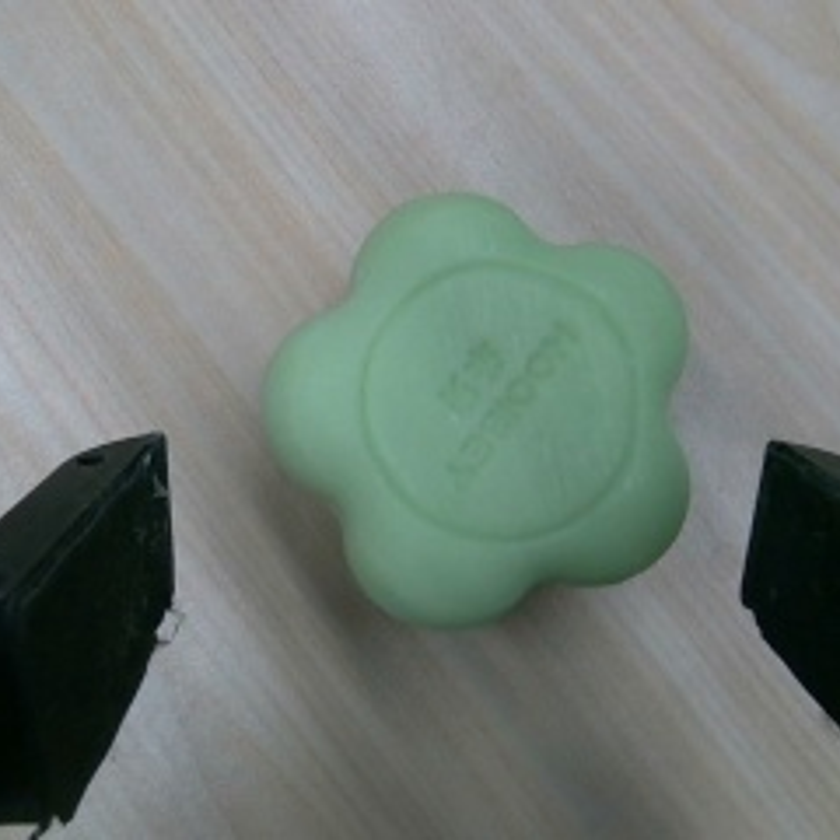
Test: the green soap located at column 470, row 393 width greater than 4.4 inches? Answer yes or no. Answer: no
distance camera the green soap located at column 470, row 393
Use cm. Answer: 10
